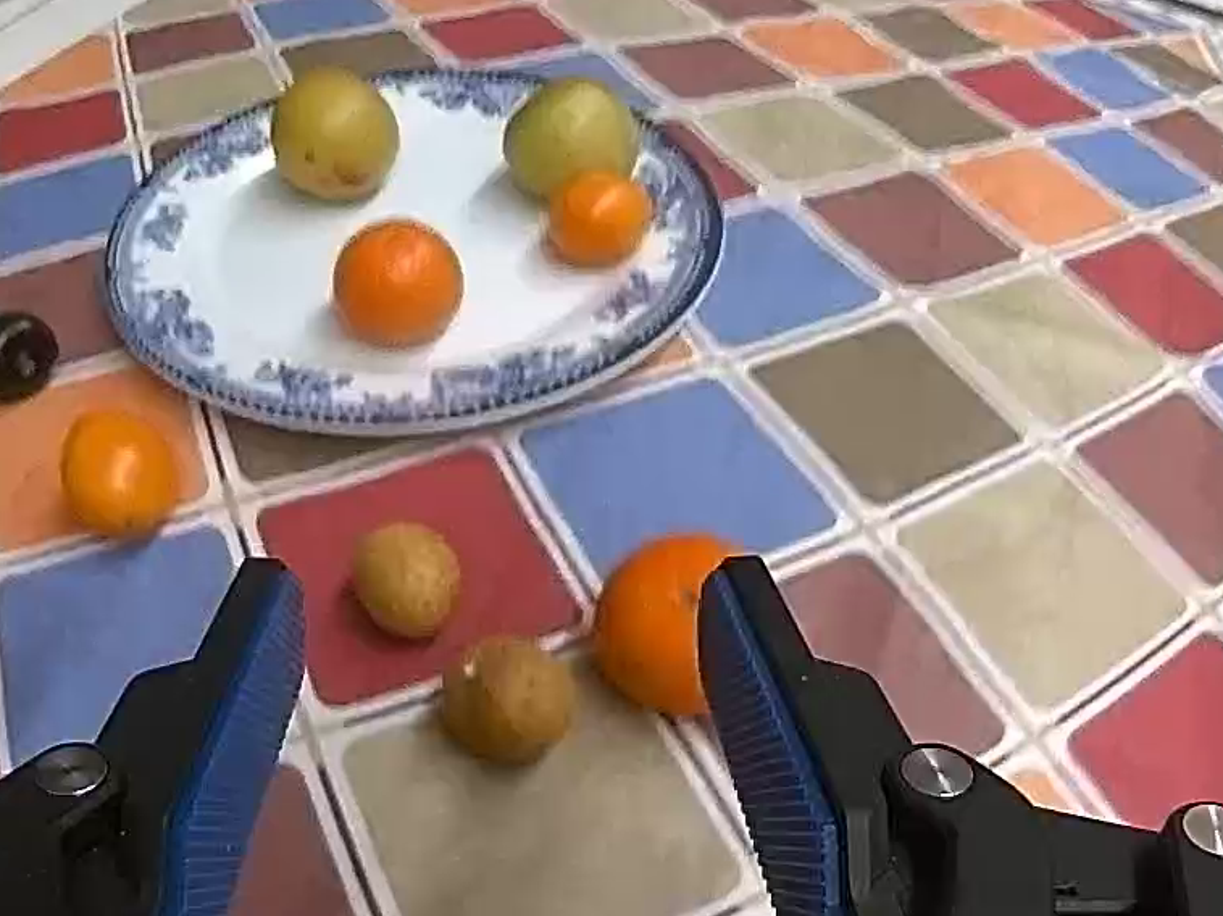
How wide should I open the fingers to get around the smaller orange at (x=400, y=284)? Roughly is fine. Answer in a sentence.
The breadth of the smaller orange at (x=400, y=284) is about 39 mm.
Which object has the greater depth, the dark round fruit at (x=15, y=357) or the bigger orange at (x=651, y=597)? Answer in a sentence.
Given the dark round fruit at (x=15, y=357) and the bigger orange at (x=651, y=597), the farther one from the lens is the dark round fruit.
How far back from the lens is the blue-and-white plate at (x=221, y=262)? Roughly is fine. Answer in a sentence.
Relative to the camera, the blue-and-white plate at (x=221, y=262) sits at a depth of 344 mm.
